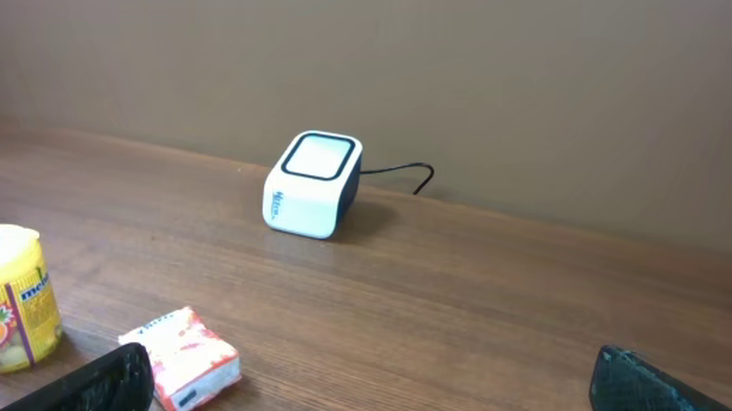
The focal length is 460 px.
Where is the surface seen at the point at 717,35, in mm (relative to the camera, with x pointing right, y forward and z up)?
(376, 475, 182)

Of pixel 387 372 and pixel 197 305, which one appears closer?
pixel 387 372

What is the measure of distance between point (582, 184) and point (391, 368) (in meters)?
0.38

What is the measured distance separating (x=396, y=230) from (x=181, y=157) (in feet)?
1.24

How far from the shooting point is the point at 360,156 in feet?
1.79

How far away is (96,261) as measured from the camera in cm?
44.8

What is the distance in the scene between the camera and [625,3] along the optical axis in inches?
19.24

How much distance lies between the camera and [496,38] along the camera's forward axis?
545 millimetres

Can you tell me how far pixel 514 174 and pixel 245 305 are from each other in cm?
38.6

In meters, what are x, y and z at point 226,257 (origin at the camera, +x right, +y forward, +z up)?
(-0.143, 0.472, -0.053)

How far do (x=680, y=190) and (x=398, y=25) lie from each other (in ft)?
1.32

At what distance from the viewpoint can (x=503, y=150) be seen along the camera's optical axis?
1.954 feet

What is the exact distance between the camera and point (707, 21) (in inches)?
18.59

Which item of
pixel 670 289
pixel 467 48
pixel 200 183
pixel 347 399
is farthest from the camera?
pixel 200 183

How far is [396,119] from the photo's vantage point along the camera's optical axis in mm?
624

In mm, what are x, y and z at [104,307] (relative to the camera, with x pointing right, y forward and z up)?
(-221, 388, -87)

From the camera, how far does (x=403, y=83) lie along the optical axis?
1.975 feet

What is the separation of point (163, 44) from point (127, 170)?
20.2cm

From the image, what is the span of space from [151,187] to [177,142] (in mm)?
169

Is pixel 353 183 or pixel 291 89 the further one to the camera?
pixel 291 89

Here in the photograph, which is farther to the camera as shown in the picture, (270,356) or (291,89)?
(291,89)

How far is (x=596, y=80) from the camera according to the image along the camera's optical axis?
0.53 meters

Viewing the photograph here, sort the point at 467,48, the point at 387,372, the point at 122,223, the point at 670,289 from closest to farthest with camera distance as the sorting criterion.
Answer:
the point at 387,372 < the point at 670,289 < the point at 122,223 < the point at 467,48
